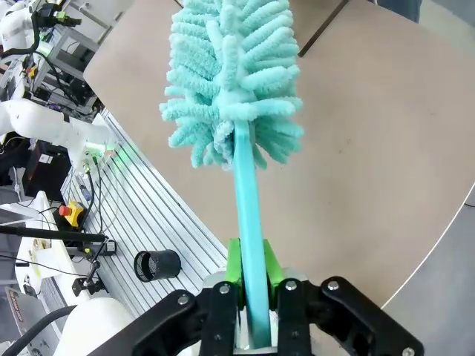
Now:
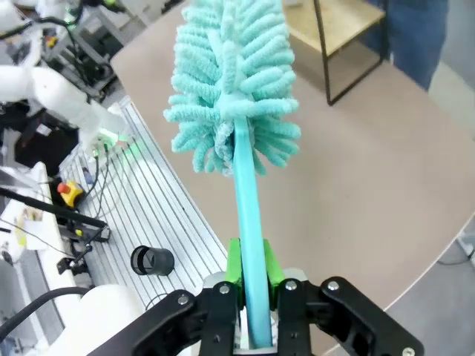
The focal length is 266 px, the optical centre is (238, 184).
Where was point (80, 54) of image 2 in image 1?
[65, 77]
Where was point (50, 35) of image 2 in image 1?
[30, 66]
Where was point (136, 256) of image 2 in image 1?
[139, 264]
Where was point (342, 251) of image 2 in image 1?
[347, 219]
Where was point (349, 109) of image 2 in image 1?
[324, 56]
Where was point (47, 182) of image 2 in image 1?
[49, 209]
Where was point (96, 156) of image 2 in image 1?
[87, 172]
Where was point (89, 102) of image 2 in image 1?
[68, 120]
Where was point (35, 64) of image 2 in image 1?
[21, 98]
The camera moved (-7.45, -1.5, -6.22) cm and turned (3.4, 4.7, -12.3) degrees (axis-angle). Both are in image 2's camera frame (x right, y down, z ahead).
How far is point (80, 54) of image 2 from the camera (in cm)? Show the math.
Same point in image 1: (65, 77)
Lens distortion: too large to triangulate
Estimated depth: about 193.6 cm
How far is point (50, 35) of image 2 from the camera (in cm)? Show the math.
Same point in image 1: (30, 66)
Lens distortion: too large to triangulate
Estimated depth: about 167.4 cm
